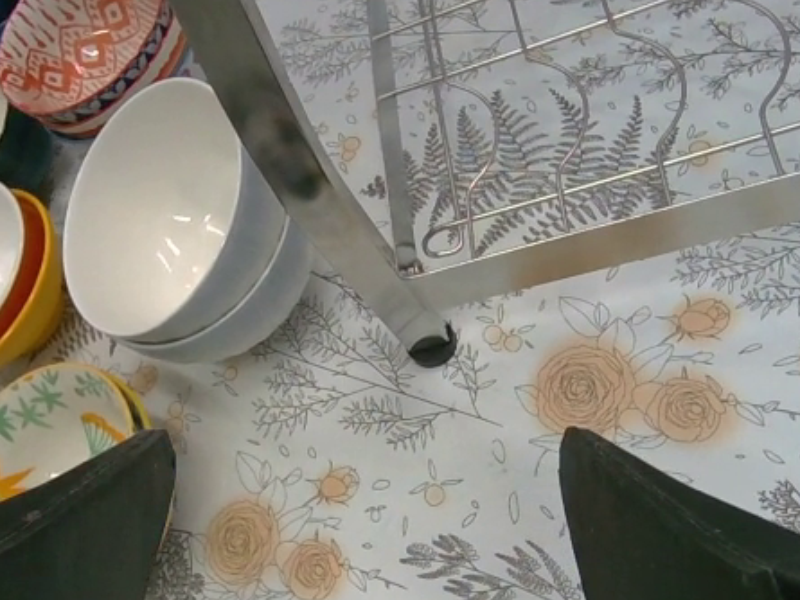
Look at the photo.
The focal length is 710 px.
The left/right displacement of the white bowl located at (177, 221) relative to the tool tip is 9.8 centimetres to the left.
The lateral move that lines the hand up with the yellow bowl located at (40, 315) is 18.4 centimetres to the left.
Taken left-right from the claw, the red-white patterned bowl located at (92, 24) is located 17.6 centimetres to the left.
